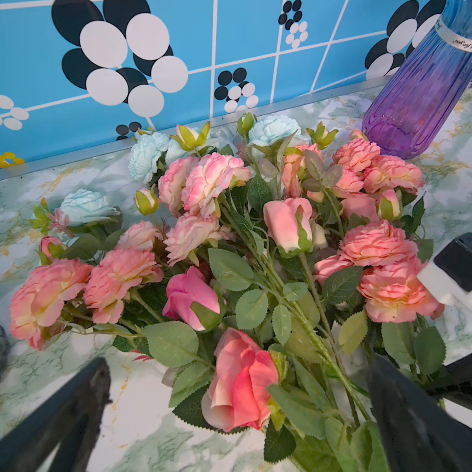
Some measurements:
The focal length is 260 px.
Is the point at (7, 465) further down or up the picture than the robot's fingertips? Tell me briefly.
The point at (7, 465) is further down in the picture.
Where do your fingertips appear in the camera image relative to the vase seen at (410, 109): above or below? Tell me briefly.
In the camera image, the fingertips are below the vase seen at (410, 109).
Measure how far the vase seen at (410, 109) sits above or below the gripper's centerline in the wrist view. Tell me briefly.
Jog 53 millimetres up.
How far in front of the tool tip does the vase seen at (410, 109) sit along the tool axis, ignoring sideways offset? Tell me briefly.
The vase seen at (410, 109) is 323 millimetres ahead.
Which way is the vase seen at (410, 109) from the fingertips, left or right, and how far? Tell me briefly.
I'd say 241 millimetres right.
